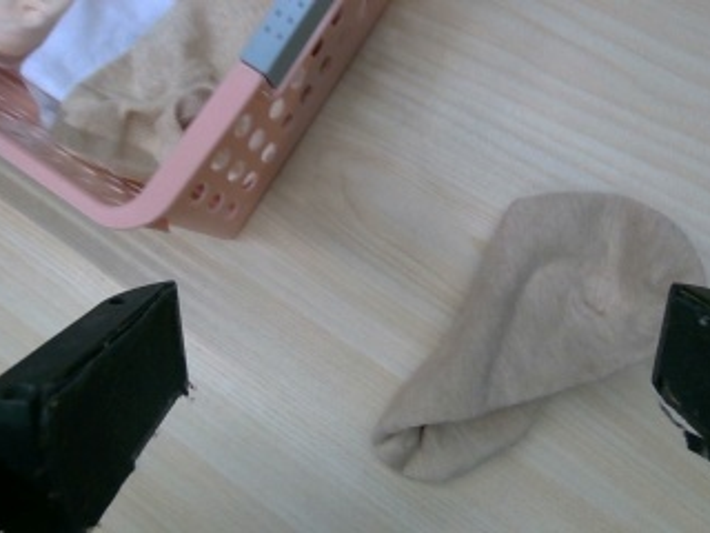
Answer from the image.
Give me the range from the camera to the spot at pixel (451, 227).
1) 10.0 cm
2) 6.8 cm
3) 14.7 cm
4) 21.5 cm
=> 4
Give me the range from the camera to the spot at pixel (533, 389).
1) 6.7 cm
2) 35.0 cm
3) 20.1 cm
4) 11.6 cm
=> 3
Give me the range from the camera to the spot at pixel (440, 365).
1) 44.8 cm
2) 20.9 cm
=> 2
